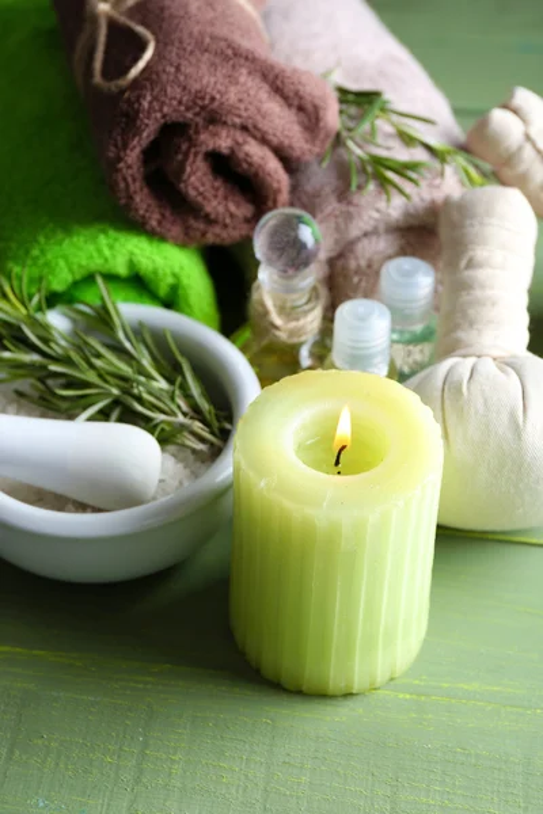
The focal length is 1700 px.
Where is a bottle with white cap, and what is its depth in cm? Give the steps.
Pixel: (410, 312)
Opposite edges: (406, 258), (414, 373)
Size in the image = √((414 − 406)² + (373 − 258)²) = 115 px
Physical size ≈ 4.7 cm
Depth = focal length × physical size ÷ size in the image = 1700 × 4.7 ÷ 115 = 69.5 cm
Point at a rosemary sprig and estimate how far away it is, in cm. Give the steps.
Pixel: (391, 167)
Opposite edges: (340, 124), (489, 182)
Size in the image = √((489 − 340)² + (182 − 124)²) = 160 px
Physical size ≈ 6.6 cm
Depth = focal length × physical size ÷ size in the image = 1700 × 6.6 ÷ 160 = 70.1 cm
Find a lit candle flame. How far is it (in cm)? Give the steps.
Pixel: (342, 430)
Opposite edges: (338, 451), (346, 404)
Size in the image = √((346 − 338)² + (451 − 404)²) = 48 px
Physical size ≈ 1.6 cm
Depth = focal length × physical size ÷ size in the image = 1700 × 1.6 ÷ 48 = 56.7 cm
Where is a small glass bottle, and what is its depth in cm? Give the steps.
Pixel: (283, 296)
Opposite edges: (272, 383), (292, 209)
Size in the image = √((292 − 272)² + (383 − 209)²) = 175 px
Physical size ≈ 7.1 cm
Depth = focal length × physical size ÷ size in the image = 1700 × 7.1 ÷ 175 = 69.0 cm
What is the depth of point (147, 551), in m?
0.60
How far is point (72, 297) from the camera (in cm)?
67.5
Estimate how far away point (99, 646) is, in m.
0.62
